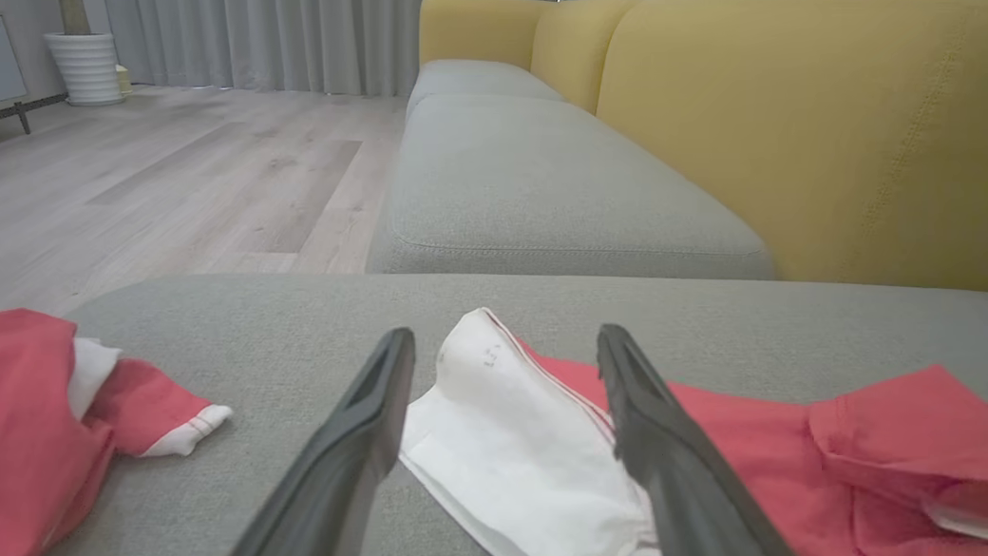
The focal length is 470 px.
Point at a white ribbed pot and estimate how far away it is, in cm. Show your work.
Position in the image: (89, 66)
Edges: (60, 72), (116, 62)
Size in pixels = sqrt((116 - 60)^2 + (72 - 62)^2) = 57 px
Actual size ≈ 29.3 cm
Depth = focal length * actual size / size in pixels = 470 * 29.3 / 57 = 241.6 cm
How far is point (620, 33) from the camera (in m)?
1.340
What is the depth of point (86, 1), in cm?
269.7
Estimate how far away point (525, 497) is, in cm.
20.5
